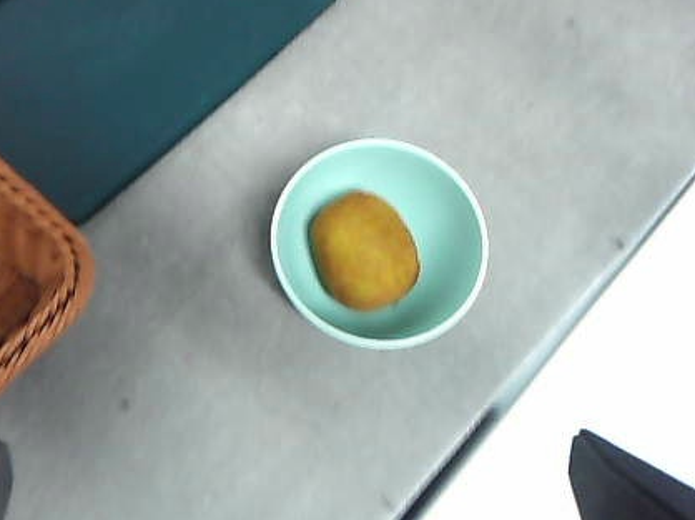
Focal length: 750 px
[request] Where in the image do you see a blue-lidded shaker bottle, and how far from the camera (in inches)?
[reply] No blue-lidded shaker bottle in this image.
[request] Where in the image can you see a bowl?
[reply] 456,216
